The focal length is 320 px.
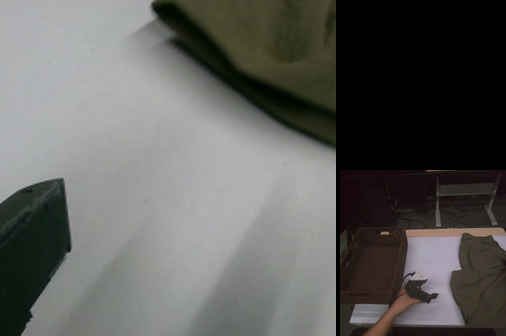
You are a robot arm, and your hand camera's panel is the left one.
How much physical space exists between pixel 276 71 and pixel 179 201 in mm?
95

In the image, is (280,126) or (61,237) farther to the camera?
(280,126)

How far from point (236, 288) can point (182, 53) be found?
0.458 ft

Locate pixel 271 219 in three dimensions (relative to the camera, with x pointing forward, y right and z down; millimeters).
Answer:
(139, 46, 23)

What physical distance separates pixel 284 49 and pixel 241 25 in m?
0.03

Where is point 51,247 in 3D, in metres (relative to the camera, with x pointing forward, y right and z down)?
(0.079, -0.028, 0.019)

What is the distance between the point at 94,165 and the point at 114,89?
0.161 ft

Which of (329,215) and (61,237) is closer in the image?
(61,237)

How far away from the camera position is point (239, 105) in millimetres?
177

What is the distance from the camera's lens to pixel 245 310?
11.7 cm

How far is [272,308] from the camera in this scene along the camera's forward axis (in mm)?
118

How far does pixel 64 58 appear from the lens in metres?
0.18

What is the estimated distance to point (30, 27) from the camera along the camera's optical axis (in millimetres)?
193

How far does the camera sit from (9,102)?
0.16 meters

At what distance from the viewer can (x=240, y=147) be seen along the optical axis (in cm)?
16.1

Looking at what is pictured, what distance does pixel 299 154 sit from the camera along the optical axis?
0.16m

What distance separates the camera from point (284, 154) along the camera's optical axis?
0.530 ft

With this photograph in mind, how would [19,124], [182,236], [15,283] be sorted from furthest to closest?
[19,124], [182,236], [15,283]

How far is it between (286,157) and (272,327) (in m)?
0.08

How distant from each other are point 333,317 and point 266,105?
10.9 centimetres

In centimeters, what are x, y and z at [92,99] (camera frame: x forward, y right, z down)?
(16.7, -3.8, -3.5)

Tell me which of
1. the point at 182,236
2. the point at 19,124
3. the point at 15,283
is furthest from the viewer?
the point at 19,124

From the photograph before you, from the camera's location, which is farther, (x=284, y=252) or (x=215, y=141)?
(x=215, y=141)
